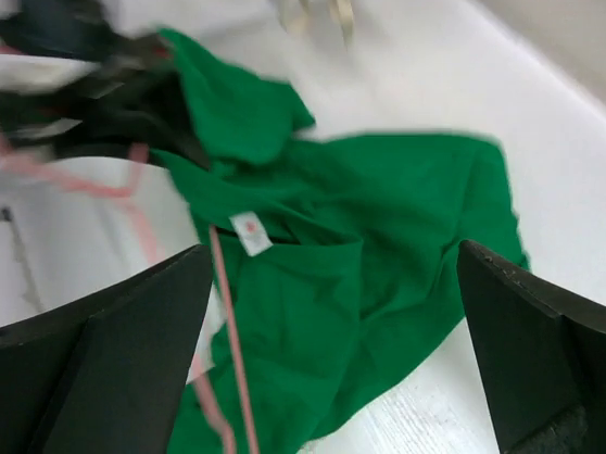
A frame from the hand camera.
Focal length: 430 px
Q: So how long's the small white label located at (247, 225)?
A: 37 millimeters
Q: Find the true width of the small white label located at (247, 225).
A: 22 millimeters
Q: Camera distance of the small white label located at (247, 225)?
A: 355 millimeters
